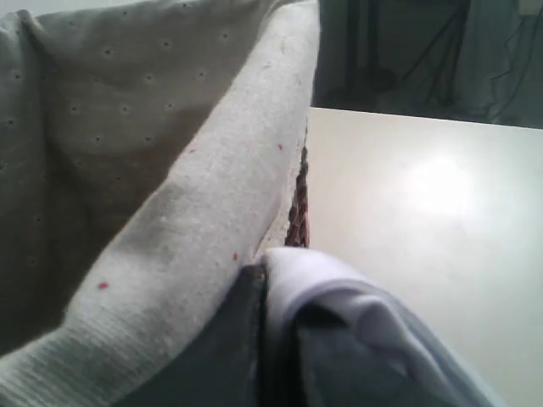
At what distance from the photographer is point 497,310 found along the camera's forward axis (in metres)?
0.494

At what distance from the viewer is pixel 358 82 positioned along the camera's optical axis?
103.76 inches

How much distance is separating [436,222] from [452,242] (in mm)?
43

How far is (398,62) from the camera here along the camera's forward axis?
2534 mm

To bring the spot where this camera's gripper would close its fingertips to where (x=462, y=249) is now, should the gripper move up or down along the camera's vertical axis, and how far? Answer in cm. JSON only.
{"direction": "down", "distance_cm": 5.7}

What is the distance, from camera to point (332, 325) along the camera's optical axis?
0.273 feet

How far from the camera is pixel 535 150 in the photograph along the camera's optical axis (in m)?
0.737

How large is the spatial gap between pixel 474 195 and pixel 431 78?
1.985 metres

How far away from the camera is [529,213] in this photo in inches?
24.29

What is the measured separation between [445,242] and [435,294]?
94 millimetres

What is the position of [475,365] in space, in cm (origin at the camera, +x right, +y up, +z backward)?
(21.7, -19.0, -44.4)

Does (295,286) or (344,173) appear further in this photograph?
(344,173)

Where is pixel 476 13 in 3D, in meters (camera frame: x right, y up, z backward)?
(0.965, 0.796, -1.970)

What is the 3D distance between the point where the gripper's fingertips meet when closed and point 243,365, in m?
0.051

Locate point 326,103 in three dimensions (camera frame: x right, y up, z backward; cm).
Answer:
(33.4, 48.1, -246.6)

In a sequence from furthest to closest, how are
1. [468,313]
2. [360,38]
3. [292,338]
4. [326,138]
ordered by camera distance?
[360,38] → [326,138] → [468,313] → [292,338]

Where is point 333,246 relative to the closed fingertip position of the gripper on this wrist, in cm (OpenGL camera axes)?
(9.0, -5.6, -47.5)

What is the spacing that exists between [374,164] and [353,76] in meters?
1.969

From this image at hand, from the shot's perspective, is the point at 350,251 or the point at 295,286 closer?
the point at 295,286

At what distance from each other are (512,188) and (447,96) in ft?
5.957

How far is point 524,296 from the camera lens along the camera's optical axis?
0.506 metres

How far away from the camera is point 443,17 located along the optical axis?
2.286 metres

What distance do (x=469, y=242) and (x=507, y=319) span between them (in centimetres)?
12.1

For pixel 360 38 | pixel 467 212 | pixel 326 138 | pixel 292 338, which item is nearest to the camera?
pixel 292 338

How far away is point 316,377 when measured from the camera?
0.065 metres

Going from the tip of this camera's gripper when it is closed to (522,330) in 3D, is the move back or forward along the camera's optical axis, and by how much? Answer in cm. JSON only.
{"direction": "forward", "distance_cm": 35.2}

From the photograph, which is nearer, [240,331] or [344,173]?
[240,331]
